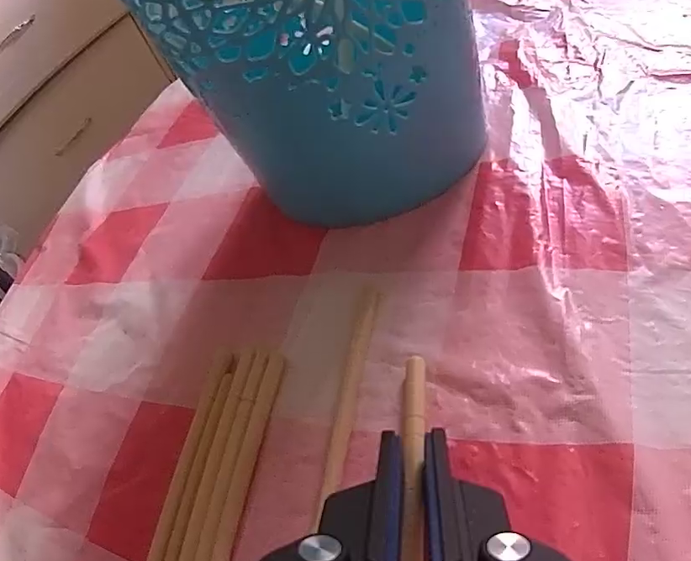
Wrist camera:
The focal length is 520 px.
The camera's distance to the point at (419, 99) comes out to six inches.
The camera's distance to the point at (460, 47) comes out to six inches.
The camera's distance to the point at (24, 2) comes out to thirty-seven inches.
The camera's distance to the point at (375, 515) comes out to three inches.
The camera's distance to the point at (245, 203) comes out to nine inches.
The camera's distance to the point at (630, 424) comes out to four inches.
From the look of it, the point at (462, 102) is seven inches from the camera.
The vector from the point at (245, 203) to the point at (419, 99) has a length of four inches.
